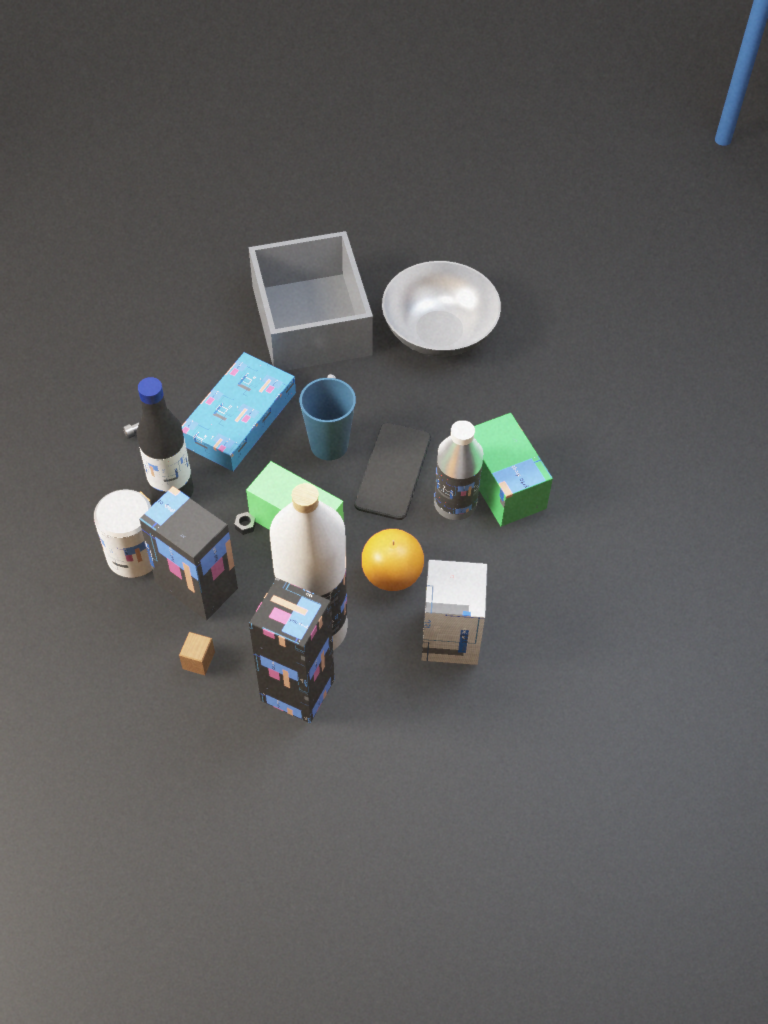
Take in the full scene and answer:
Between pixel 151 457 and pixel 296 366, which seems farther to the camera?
pixel 296 366

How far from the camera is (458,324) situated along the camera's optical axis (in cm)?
203.1

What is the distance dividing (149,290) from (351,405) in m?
0.440

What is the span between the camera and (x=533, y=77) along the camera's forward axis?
2.355 m

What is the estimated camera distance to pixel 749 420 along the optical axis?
1942mm

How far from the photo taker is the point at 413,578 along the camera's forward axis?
1.738 meters

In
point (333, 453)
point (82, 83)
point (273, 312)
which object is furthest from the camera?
point (82, 83)

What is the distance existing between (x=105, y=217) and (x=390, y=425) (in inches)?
24.69

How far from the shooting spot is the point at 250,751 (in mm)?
1649

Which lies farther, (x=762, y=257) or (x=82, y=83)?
(x=82, y=83)

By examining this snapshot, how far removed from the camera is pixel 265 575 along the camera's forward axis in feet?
5.866

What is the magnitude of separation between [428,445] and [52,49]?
1.098 metres

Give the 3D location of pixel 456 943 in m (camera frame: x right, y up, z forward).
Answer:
(0.083, -0.496, 1.523)

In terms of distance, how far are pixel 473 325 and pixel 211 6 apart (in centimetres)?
90.4

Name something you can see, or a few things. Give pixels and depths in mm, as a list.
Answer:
- bowl [441,308]: 2048 mm
- box [454,612]: 1612 mm

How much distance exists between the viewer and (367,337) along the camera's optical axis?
77.33 inches

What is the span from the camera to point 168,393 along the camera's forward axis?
195.6cm

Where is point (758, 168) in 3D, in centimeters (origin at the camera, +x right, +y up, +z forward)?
(63.2, 57.9, 223.4)
